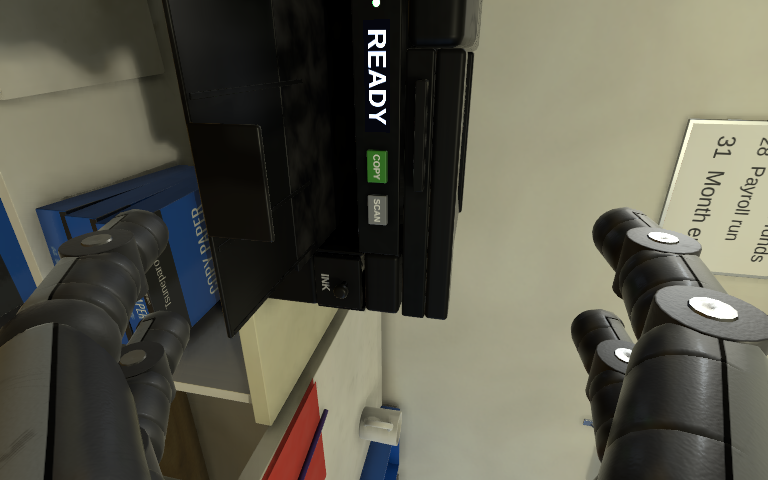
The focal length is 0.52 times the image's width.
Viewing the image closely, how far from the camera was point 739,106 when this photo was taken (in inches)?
31.14

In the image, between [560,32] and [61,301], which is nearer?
[61,301]

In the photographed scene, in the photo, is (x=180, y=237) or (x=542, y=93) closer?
(x=180, y=237)

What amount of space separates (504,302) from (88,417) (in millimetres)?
1088

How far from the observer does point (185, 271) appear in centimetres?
65.5

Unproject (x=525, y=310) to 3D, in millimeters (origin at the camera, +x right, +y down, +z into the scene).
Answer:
(370, 184, 1067)

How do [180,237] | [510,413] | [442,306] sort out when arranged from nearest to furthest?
[442,306] < [180,237] < [510,413]

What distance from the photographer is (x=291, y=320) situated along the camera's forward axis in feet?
1.958

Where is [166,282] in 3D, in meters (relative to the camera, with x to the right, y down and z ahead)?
(-0.327, 0.064, 0.615)

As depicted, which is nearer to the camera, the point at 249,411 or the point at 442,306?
the point at 442,306

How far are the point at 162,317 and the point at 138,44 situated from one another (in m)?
0.758

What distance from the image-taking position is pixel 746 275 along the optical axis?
906 millimetres

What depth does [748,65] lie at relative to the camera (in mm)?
763

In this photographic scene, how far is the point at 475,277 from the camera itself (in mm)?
1060

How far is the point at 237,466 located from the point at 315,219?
1.577 m

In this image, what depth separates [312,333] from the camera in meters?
0.687

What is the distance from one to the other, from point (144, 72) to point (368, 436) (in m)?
0.910

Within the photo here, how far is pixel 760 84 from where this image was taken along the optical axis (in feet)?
2.527

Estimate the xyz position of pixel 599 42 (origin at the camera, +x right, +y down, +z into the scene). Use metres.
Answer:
(0.421, -0.386, 0.798)

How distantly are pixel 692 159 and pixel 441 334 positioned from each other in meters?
0.713

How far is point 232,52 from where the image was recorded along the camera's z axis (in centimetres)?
26.9

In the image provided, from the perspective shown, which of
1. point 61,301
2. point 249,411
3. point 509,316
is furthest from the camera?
point 249,411

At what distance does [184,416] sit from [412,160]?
153.2 cm
